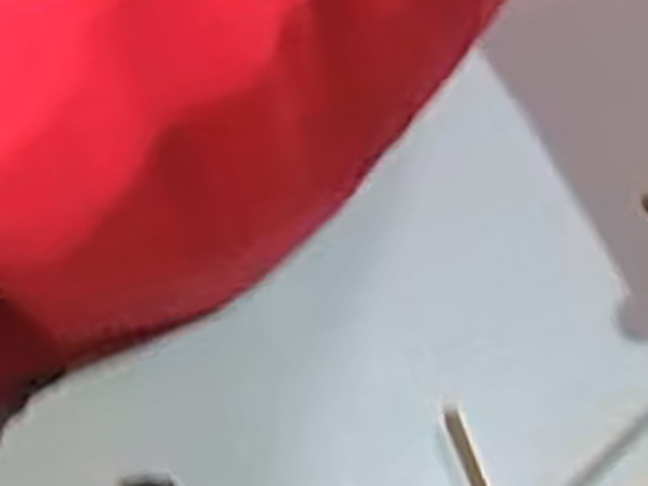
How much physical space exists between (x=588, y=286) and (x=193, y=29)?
0.214 m

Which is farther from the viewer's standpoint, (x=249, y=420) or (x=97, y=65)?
(x=249, y=420)

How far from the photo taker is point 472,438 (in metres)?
0.449

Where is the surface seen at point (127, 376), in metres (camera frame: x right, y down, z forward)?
(-0.065, 0.044, 0.448)

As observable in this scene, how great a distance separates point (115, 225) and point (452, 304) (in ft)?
0.571

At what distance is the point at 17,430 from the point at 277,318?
0.093m

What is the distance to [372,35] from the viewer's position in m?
0.350

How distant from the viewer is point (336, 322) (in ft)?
1.503

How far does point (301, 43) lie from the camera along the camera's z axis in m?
0.327

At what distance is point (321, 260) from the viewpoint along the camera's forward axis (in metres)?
0.462

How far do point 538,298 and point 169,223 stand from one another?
6.80 inches

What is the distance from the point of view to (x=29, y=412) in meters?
0.444

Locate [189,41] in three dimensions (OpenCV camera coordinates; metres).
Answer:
(-0.029, -0.043, 0.295)

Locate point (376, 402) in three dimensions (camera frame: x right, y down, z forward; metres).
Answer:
(0.017, 0.053, 0.453)

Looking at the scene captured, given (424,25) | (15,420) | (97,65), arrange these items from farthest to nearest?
(15,420)
(424,25)
(97,65)

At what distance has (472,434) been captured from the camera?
44.9cm

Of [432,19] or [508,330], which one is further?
[508,330]

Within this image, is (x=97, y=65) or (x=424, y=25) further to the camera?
(x=424, y=25)

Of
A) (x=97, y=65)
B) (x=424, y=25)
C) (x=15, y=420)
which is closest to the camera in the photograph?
(x=97, y=65)

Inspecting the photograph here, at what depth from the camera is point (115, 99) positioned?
0.287 metres

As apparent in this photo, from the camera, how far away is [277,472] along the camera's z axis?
0.447m

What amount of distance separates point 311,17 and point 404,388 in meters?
0.166
